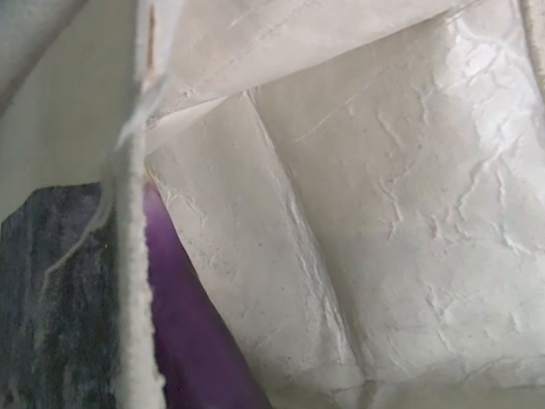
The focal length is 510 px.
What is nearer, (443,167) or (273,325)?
(443,167)

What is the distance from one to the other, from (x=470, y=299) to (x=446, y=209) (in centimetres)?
4.3

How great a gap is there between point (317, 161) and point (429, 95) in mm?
70

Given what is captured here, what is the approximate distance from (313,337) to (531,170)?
145 mm

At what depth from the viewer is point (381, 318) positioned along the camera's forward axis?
0.286m

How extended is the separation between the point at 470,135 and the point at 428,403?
0.128 meters

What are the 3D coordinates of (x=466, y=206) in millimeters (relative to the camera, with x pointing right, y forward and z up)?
(73, 232, -1)

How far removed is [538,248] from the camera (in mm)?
230

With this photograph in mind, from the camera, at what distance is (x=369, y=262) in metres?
0.281

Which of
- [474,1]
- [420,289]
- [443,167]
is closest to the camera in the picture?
[474,1]

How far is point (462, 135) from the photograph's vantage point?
21.7cm

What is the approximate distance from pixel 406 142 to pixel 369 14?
7.0cm

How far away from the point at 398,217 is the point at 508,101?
0.067 metres

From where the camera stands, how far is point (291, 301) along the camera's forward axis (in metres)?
0.313

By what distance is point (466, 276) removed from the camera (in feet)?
0.812

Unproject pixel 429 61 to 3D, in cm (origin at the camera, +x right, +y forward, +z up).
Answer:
(5.2, 20.5, 4.7)

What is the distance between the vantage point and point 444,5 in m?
0.182

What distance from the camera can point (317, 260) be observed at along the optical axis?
0.303 meters

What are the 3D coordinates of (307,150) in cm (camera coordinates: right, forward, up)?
(1.4, 27.4, 2.5)

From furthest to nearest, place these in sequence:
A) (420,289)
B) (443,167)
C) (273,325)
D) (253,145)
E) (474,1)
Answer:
(273,325) > (253,145) > (420,289) > (443,167) > (474,1)

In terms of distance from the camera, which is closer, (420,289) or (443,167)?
(443,167)

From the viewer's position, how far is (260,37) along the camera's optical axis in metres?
0.175
